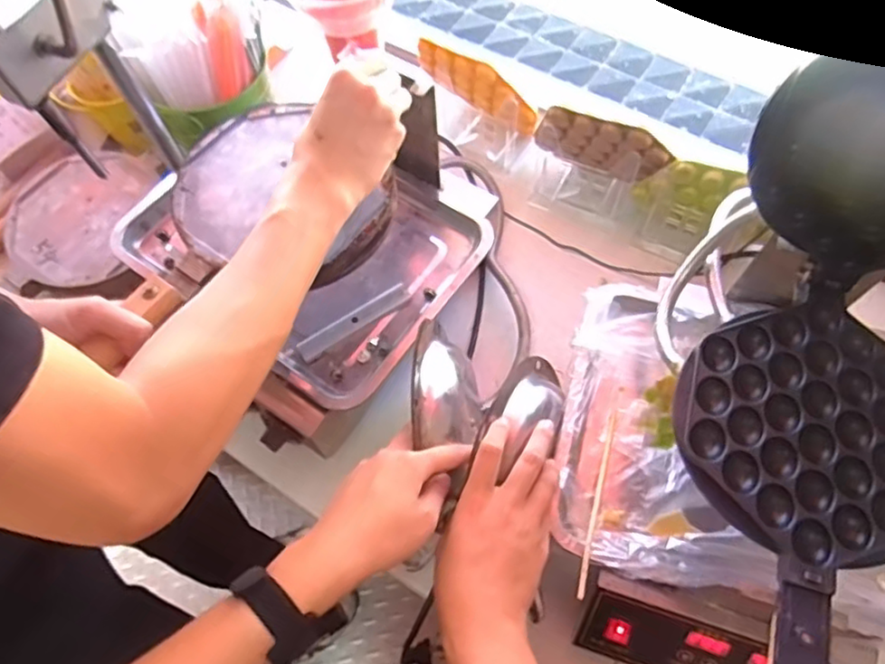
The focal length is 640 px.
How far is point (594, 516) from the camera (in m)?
0.53
